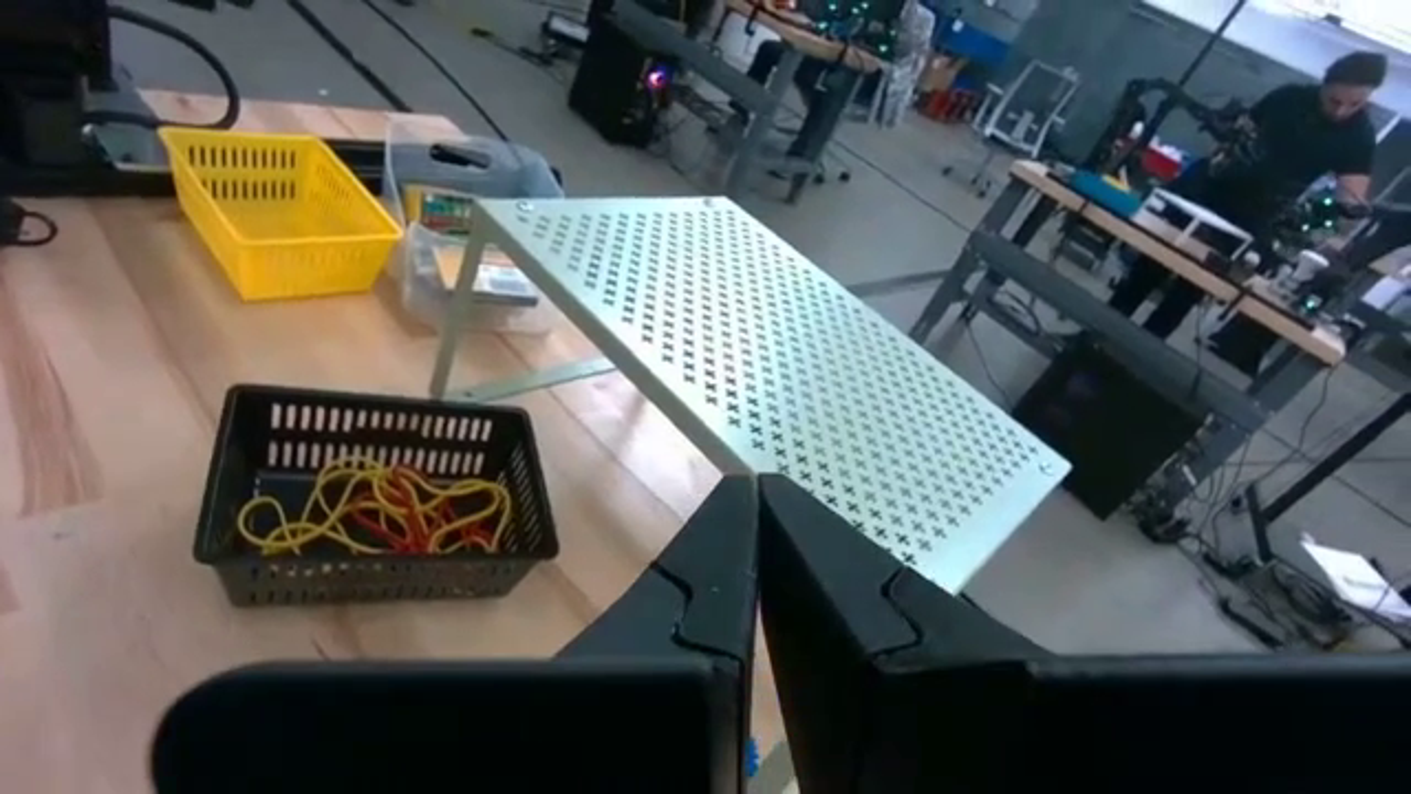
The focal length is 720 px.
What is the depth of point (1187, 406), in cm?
237.4
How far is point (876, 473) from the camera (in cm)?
35.2
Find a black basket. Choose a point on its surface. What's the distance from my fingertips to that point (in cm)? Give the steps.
Where the fingertips would meet: pixel (772, 512), depth ≈ 10.9 cm
Black basket: pixel (292, 428), depth ≈ 37.8 cm
Forward = object depth - fingertip depth = 37.8 - 10.9 = 26.9 cm
Right of the fingertips ≈ -22.8 cm
Down from the fingertips ≈ 0.2 cm
Total distance = √(forward² + right² + down²) = √(26.9² + (-22.8)² + 0.2²) = 35.3 cm
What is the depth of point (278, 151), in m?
0.564
